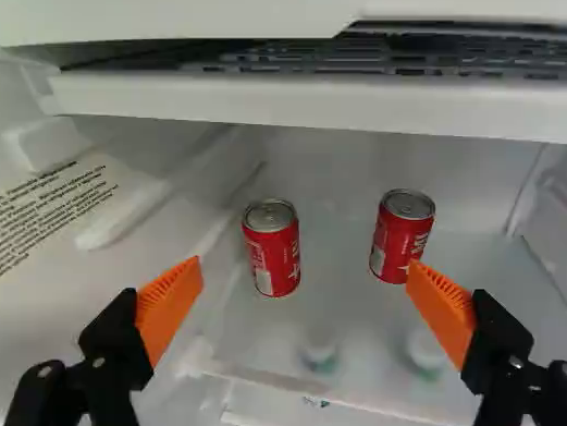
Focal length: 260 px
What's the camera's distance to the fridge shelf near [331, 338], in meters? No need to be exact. Maybe 0.29 meters.
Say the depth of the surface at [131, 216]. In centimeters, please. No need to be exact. 18 centimeters.
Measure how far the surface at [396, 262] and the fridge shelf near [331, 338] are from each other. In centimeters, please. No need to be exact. It's about 11 centimeters.
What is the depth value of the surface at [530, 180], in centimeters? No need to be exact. Close to 32 centimeters.
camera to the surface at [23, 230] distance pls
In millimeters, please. Looks like 126 millimeters.
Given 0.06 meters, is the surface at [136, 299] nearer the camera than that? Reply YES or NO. NO
